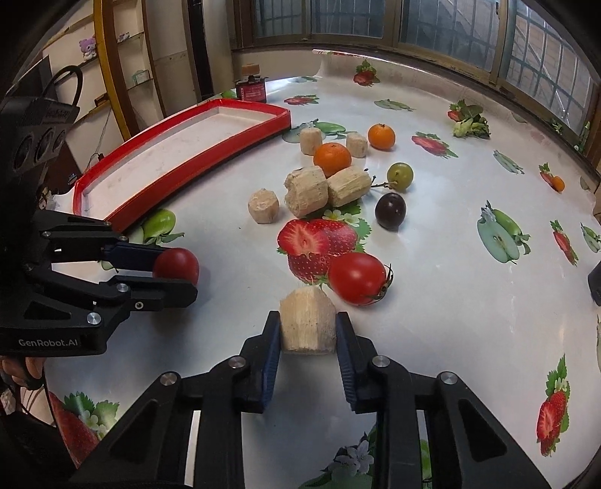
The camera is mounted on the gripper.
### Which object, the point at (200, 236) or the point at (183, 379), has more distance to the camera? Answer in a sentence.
Seen from the camera, of the point at (200, 236) and the point at (183, 379) the further one is the point at (200, 236).

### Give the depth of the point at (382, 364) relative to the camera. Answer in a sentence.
Seen from the camera, the point at (382, 364) lies at a depth of 7.6 cm.

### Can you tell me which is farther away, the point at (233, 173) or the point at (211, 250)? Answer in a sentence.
Seen from the camera, of the point at (233, 173) and the point at (211, 250) the further one is the point at (233, 173).

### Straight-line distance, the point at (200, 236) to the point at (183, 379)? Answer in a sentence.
The 3D distance between the point at (200, 236) and the point at (183, 379) comes to 13.1 cm.

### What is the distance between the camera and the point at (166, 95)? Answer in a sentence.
The point at (166, 95) is at a depth of 138.4 cm.

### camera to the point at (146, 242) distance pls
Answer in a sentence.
The distance between the lens and the point at (146, 242) is 17.4 cm.

